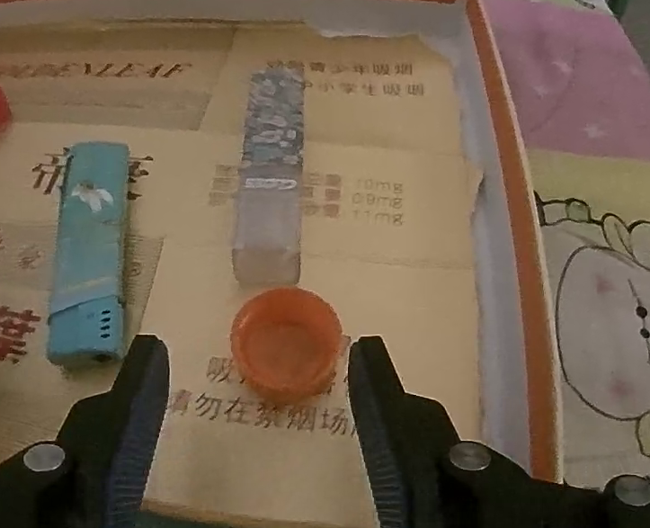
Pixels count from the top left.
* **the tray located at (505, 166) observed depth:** 176 mm
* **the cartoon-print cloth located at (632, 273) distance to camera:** 180 mm
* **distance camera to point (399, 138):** 209 mm
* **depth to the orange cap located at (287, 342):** 155 mm
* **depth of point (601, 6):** 290 mm
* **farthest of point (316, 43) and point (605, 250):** point (316, 43)
